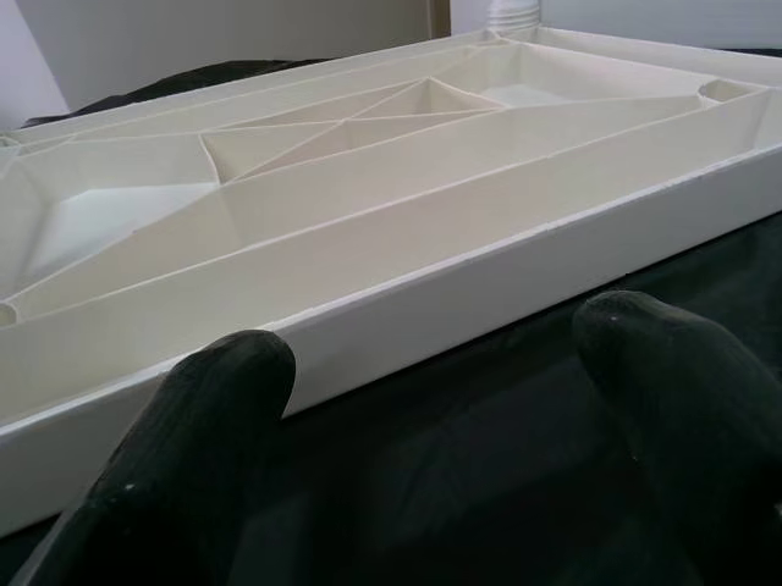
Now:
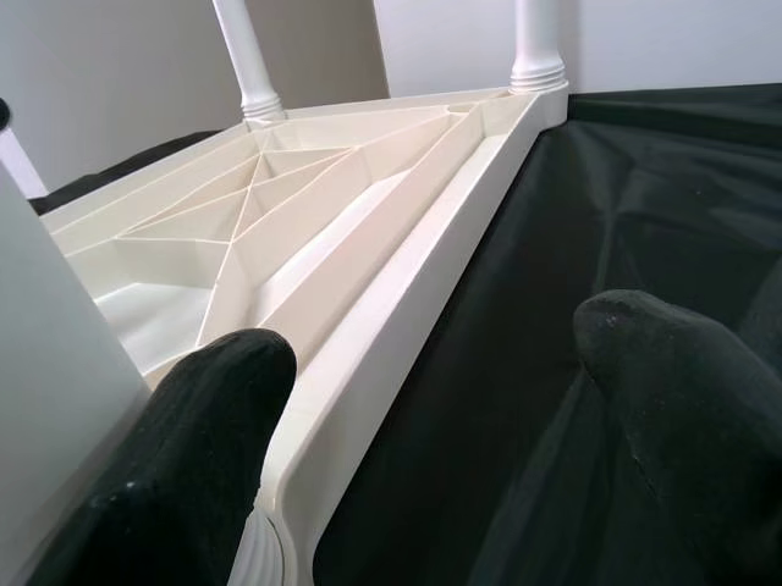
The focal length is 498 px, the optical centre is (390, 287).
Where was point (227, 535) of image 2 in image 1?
on the gripper
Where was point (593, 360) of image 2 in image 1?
on the gripper
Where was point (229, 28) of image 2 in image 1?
out of view
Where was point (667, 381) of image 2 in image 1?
on the gripper
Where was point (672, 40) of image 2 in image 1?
out of view
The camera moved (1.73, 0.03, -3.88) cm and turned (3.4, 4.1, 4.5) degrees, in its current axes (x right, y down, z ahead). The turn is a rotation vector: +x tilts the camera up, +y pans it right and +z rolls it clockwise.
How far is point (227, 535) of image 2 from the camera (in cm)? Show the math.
Match in image 1: it moves with the camera, so can't triangulate
Depth by eye ≈ 7.0 cm
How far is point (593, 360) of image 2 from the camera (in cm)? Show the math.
Match in image 1: it moves with the camera, so can't triangulate
Depth by eye ≈ 9.6 cm
